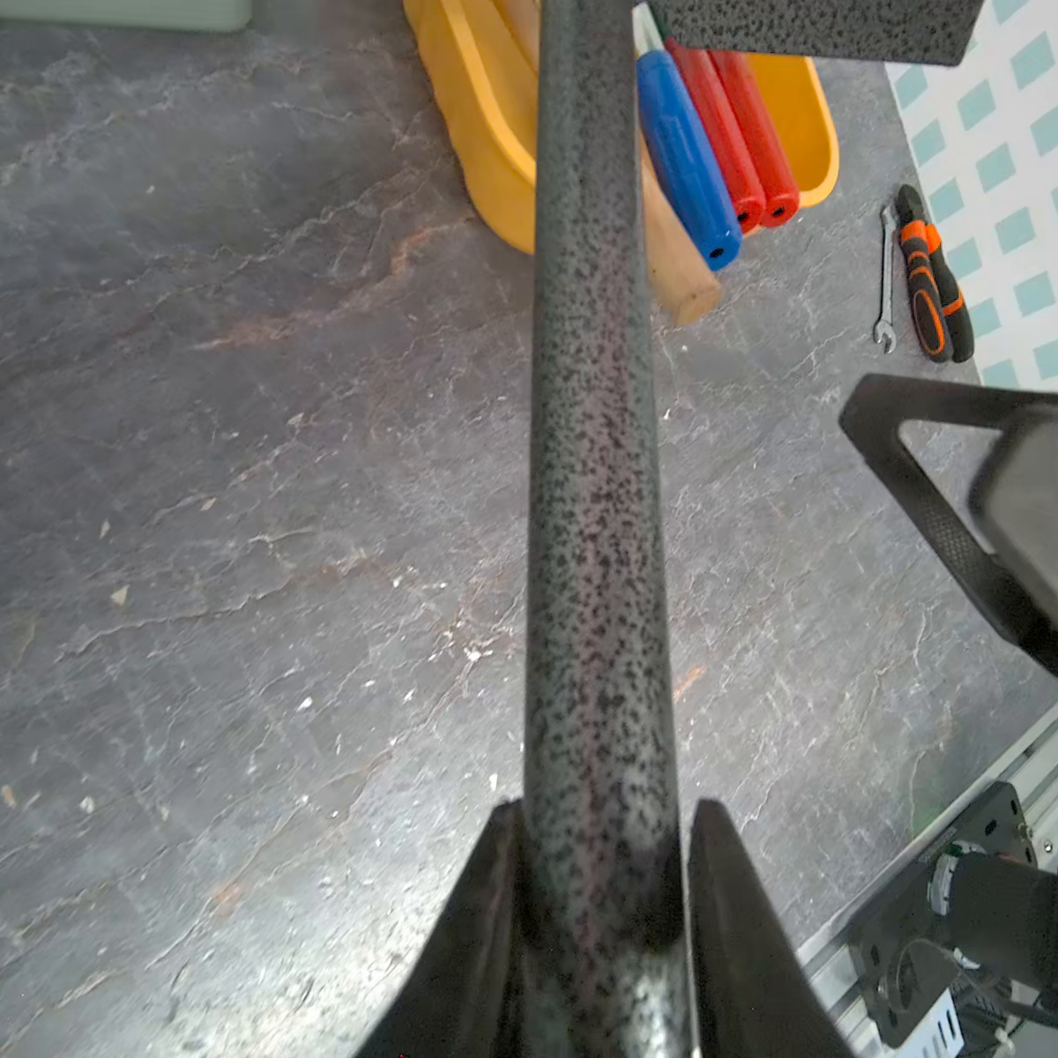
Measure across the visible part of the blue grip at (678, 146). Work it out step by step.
Real size ≈ 11.5 cm
Endpoints: (642, 55), (726, 265)
Apparent size = √((726 − 642)² + (265 − 55)²) = 226 px
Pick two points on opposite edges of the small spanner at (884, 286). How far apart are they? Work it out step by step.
Real size ≈ 13.5 cm
Endpoints: (884, 204), (884, 353)
Apparent size = 353 − 204 = 149 px
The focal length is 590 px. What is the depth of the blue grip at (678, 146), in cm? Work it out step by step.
Distance from the camera = focal length × real size ÷ apparent size = 590 × 11.5 ÷ 226 = 30.0 cm
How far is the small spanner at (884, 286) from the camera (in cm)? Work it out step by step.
Distance from the camera = focal length × real size ÷ apparent size = 590 × 13.5 ÷ 149 = 53.5 cm
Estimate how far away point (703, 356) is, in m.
0.390
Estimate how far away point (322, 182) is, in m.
0.285
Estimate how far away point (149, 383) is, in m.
0.237
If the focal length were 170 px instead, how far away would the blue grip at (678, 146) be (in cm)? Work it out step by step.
Distance from the camera = focal length × real size ÷ apparent size = 170 × 11.5 ÷ 226 = 8.7 cm
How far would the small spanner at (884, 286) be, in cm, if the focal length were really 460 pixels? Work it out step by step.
Distance from the camera = focal length × real size ÷ apparent size = 460 × 13.5 ÷ 149 = 41.7 cm
